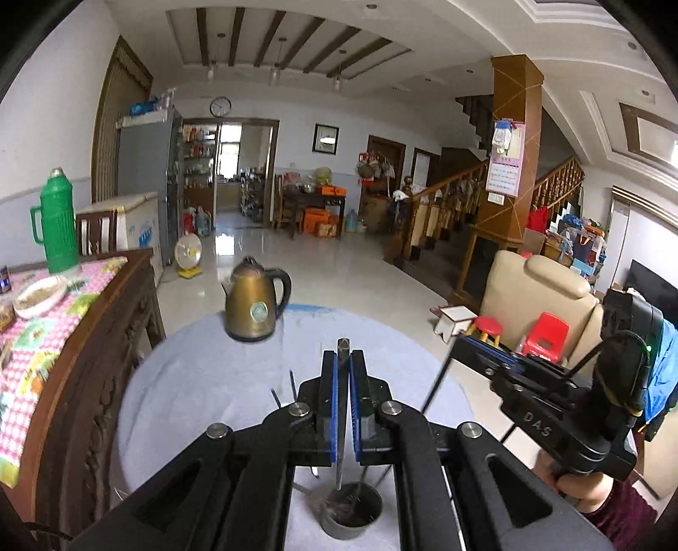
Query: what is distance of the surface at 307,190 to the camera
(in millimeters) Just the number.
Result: 3933
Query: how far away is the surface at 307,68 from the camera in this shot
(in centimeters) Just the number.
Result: 277.2
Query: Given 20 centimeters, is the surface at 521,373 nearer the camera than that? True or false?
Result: True
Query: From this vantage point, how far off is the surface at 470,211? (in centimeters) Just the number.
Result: 350.5
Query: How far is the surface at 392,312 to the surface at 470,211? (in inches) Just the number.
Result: 95.7
